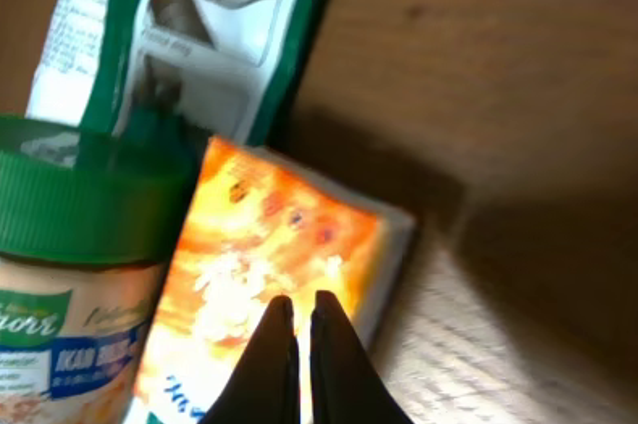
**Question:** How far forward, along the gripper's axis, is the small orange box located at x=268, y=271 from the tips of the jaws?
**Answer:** 1.0 inches.

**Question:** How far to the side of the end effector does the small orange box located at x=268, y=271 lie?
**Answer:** Left 0.2 inches.

